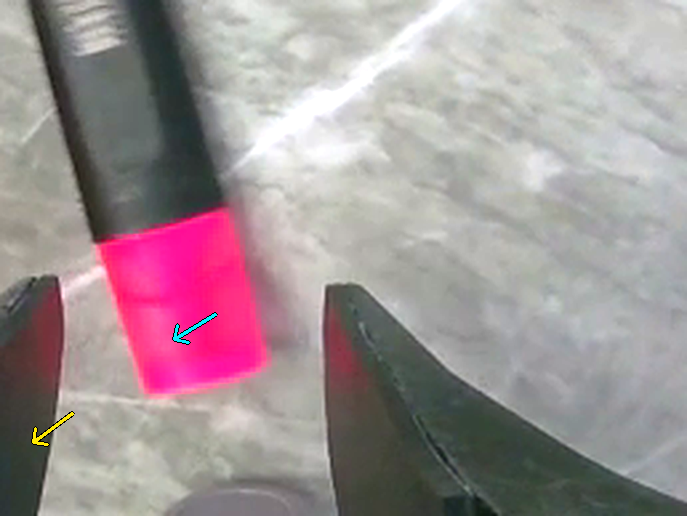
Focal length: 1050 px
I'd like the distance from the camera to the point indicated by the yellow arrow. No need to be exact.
Roughly 13 cm
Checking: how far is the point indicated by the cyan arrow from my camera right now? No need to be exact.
Roughly 20 cm
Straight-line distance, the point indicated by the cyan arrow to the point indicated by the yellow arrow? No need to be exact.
Roughly 7 cm
